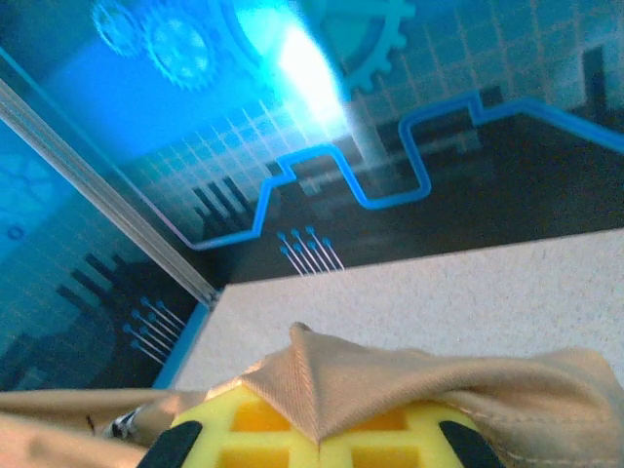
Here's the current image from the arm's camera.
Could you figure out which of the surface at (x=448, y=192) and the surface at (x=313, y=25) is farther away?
surface at (x=448, y=192)
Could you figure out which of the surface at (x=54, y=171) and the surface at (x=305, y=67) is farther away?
surface at (x=54, y=171)
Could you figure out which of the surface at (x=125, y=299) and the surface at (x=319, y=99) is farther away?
surface at (x=125, y=299)
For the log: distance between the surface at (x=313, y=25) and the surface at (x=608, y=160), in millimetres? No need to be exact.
436
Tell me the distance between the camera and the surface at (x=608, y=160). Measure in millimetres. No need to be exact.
512
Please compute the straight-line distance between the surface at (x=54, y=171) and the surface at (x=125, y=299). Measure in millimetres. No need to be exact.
314
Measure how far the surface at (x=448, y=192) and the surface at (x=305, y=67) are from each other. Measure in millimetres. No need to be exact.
296
